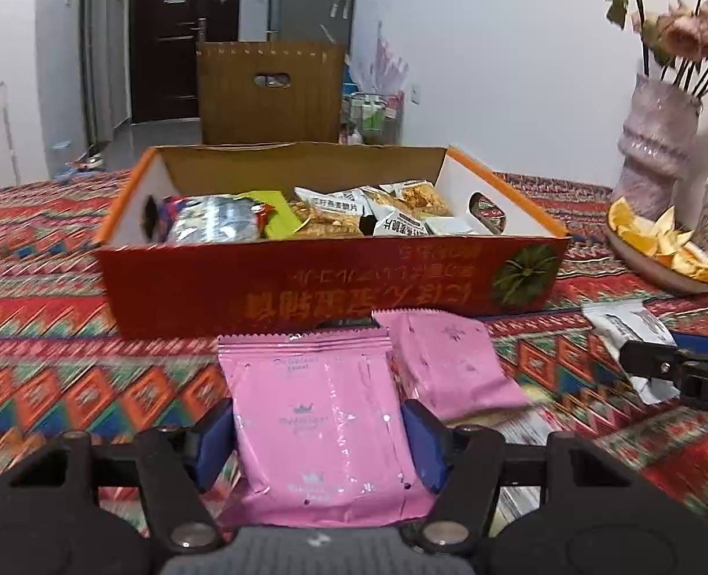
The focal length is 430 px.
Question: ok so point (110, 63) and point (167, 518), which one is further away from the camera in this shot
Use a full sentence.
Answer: Given point (110, 63) and point (167, 518), the farther one from the lens is point (110, 63).

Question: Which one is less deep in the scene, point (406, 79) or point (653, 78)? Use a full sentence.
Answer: Between point (406, 79) and point (653, 78), the one more in the foreground is point (653, 78).

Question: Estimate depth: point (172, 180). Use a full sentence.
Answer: The distance from the camera to point (172, 180) is 16.1 inches.

